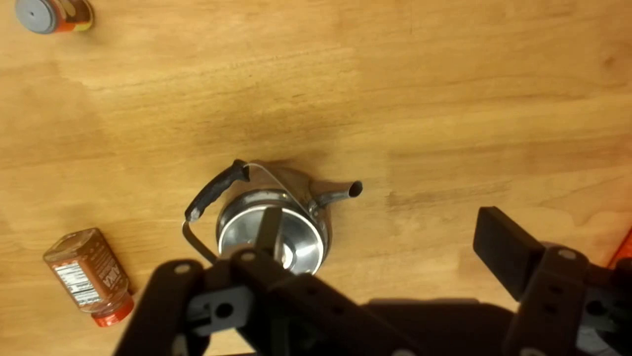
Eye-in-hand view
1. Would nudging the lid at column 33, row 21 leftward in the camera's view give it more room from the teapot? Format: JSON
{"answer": "yes"}
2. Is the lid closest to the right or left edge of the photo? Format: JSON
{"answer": "left"}
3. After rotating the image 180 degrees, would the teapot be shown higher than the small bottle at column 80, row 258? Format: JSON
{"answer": "no"}
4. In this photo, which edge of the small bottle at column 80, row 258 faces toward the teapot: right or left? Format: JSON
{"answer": "right"}
